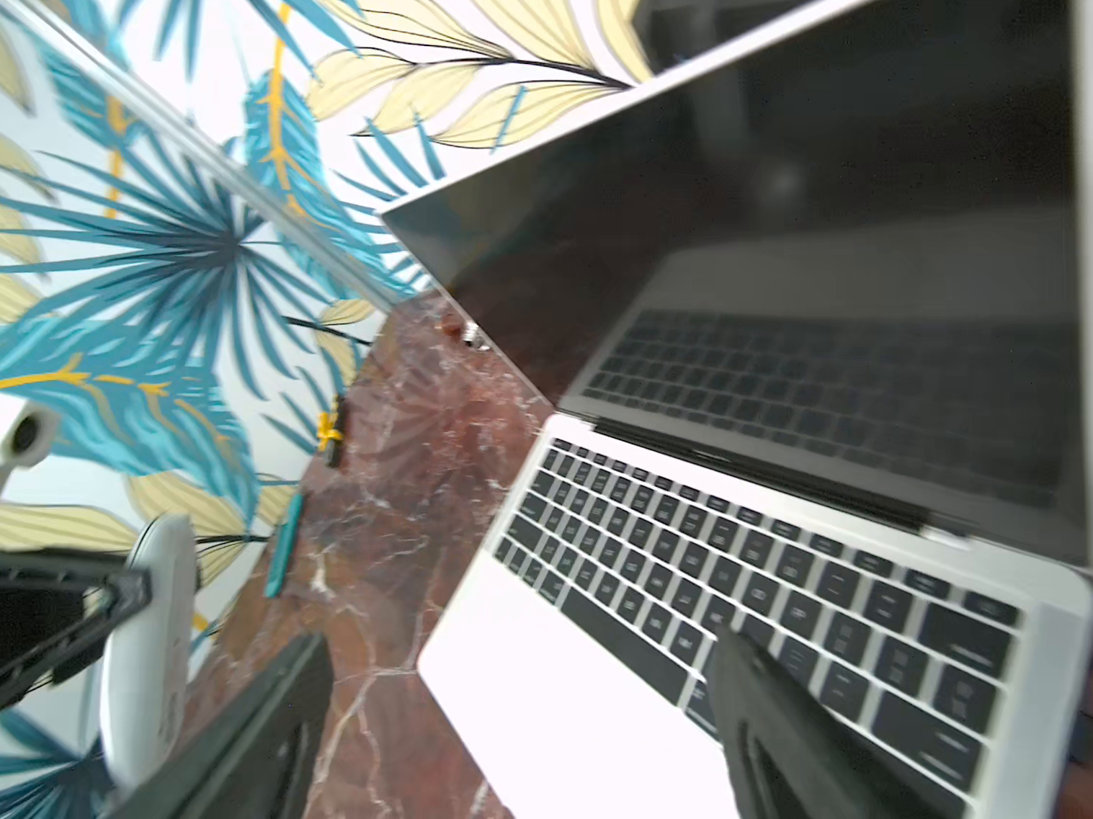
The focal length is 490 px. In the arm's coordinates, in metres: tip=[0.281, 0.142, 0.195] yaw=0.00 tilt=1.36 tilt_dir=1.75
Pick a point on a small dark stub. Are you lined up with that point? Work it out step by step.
Small dark stub: pixel (1086, 734)
Where the gripper would land if lowered vertically: (813, 804)
Error right in the picture ~ 0.087 m
Error up in the picture ~ 0.009 m
Picture right, in the arm's axes = (cos(yaw), sin(yaw)) = (cos(0.00), sin(0.00)) = (1.000, 0.000)
Picture up, in the arm's axes = (-sin(yaw), cos(yaw)) = (0.000, 1.000)
Move = error right * picture right + error up * picture up = 0.087 * (1.000, 0.000) + 0.009 * (0.000, 1.000) = (0.087, 0.009) m
New position = tip + move = (0.281, 0.142) + (0.087, 0.009) = (0.368, 0.151) m
Distance to move = sqrt(0.087**2 + 0.009**2) = 0.087 m
Lined up (within 0.02 m)? 0.087 >= 0.02, so no
